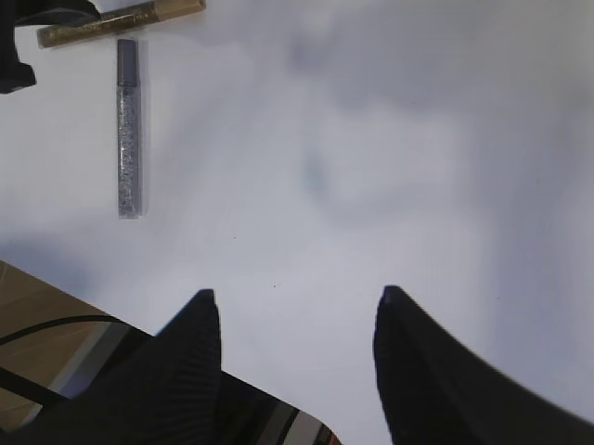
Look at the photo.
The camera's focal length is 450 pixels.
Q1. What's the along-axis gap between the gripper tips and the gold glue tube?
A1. 0.256 m

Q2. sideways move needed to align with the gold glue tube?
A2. 0.118 m left

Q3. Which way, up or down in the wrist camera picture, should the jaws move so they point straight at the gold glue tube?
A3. up

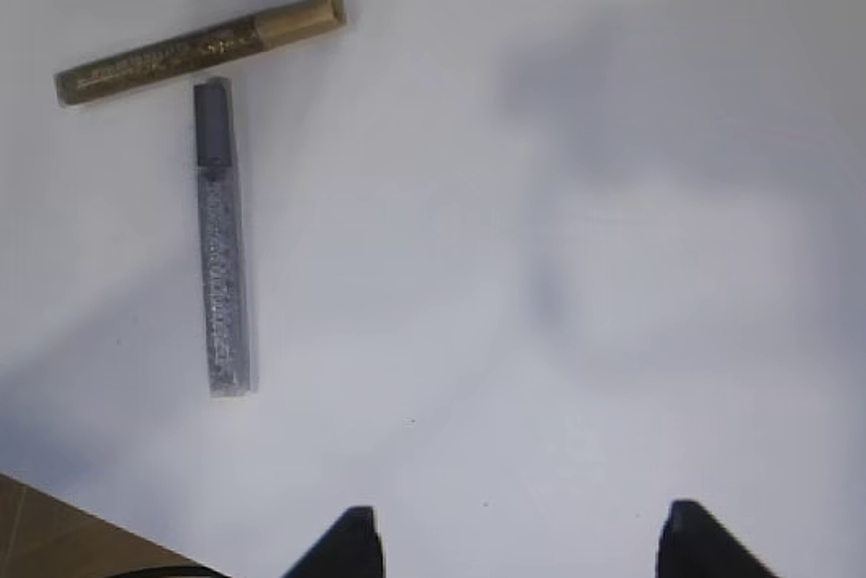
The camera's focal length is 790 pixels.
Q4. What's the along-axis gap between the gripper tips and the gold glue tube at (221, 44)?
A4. 0.254 m

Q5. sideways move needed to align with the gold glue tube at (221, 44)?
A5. 0.114 m left

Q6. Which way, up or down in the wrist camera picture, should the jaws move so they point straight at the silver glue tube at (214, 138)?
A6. up

